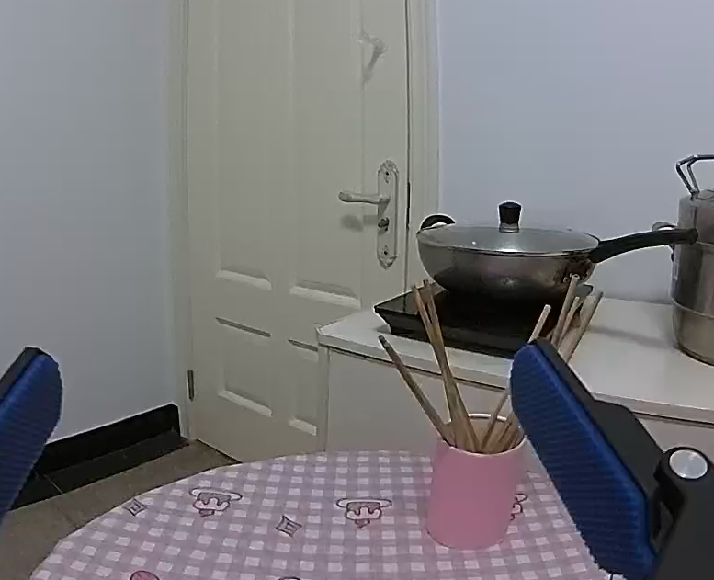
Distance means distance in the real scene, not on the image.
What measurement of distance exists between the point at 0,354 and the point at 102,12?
110.6 centimetres

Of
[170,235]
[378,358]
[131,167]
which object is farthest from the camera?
[170,235]

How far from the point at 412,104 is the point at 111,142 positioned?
965 mm

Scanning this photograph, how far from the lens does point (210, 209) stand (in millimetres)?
1718

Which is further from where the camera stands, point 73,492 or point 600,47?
point 73,492

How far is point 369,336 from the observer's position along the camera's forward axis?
2.903 ft

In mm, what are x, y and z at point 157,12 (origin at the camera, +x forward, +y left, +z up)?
(1646, 656, 912)

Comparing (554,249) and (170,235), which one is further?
(170,235)

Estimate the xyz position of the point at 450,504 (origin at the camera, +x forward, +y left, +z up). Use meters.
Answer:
(0.481, -0.086, -0.193)

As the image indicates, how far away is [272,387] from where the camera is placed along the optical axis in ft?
5.606

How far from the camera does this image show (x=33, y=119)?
139.0cm

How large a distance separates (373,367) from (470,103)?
25.72 inches

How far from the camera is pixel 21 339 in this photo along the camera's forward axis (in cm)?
148.2

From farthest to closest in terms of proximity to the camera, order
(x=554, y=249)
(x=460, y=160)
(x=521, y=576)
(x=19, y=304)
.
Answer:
(x=19, y=304)
(x=460, y=160)
(x=554, y=249)
(x=521, y=576)

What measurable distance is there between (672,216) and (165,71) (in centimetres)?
156.9

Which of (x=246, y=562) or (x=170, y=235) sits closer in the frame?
(x=246, y=562)

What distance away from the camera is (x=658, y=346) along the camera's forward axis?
2.630ft

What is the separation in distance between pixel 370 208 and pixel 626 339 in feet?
2.404

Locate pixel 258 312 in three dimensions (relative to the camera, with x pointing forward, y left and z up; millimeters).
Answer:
(1682, 290, -68)

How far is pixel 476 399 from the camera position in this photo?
2.482 feet

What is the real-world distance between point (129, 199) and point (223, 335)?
0.537 metres

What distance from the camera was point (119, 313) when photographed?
175.6 centimetres

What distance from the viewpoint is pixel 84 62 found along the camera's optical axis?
147.9cm
